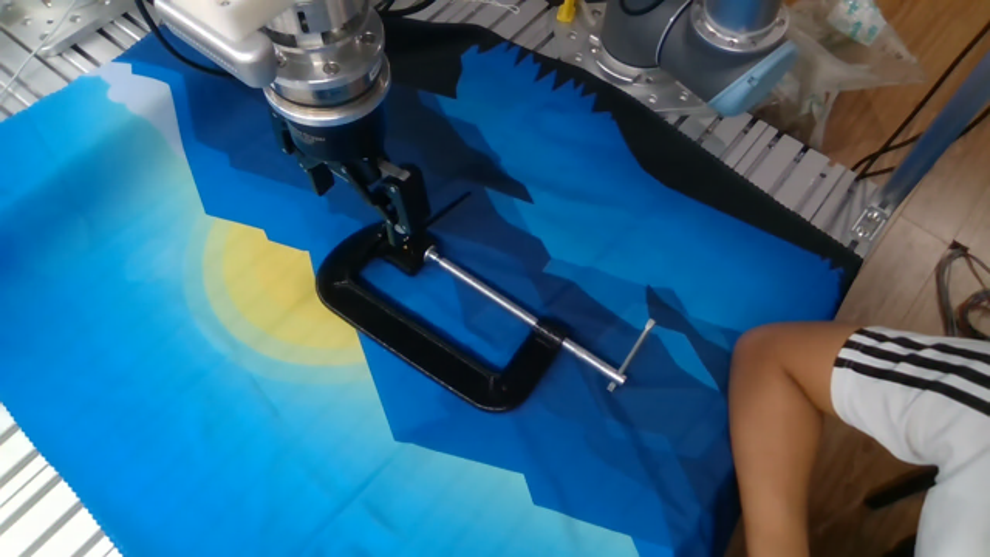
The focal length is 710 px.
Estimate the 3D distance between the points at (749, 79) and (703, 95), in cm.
7.1
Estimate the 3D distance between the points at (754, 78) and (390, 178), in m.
0.512
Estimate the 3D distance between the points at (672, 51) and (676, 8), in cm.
5.1
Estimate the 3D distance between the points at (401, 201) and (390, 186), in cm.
1.6
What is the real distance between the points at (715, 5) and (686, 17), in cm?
8.3
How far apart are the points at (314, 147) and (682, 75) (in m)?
0.565
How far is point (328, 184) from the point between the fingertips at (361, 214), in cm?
4.3
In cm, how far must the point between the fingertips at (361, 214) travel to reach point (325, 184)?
4.4
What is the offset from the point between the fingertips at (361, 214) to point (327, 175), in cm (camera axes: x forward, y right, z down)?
0.1, -3.1, -3.5
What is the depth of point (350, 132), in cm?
50.2
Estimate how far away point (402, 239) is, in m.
0.607
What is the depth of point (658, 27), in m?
0.903
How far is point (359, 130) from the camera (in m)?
0.506
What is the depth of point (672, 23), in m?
0.890
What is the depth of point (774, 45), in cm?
82.3
